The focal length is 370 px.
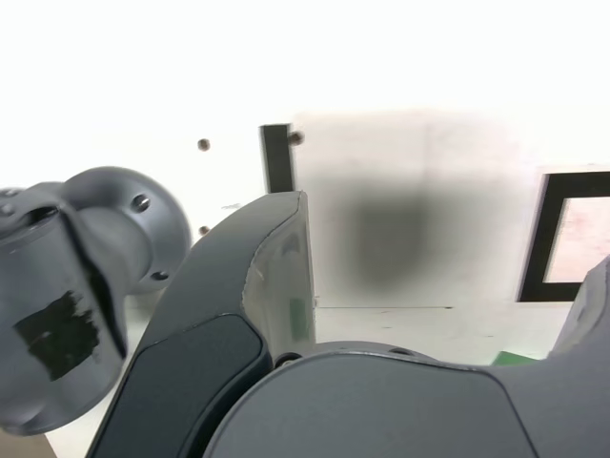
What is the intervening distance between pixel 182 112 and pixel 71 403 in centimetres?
18.4

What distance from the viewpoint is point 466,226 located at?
27.0cm

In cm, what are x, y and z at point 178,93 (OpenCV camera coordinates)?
(-8.1, -8.9, 24.2)

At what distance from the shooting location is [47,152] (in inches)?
10.46

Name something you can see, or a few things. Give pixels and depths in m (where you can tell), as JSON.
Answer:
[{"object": "green cube", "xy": [514, 358]}, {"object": "strip", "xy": [277, 156], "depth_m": 0.256}]

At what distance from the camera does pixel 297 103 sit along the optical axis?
0.788 feet

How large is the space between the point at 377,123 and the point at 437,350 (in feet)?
0.668

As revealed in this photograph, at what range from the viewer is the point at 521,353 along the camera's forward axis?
318 mm

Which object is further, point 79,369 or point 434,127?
point 434,127

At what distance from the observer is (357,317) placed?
12.27 inches

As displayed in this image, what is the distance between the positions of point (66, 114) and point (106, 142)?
3.1 cm

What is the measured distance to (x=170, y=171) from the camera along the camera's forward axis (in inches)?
10.47

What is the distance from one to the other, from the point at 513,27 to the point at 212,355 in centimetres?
24.6

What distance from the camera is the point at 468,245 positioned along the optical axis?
27.7cm

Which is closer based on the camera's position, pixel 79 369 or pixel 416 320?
pixel 79 369

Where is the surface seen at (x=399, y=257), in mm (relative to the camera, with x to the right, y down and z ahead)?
(75, 21, 284)

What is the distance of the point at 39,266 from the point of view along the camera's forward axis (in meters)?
0.176

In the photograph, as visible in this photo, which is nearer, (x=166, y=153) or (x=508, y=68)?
(x=508, y=68)
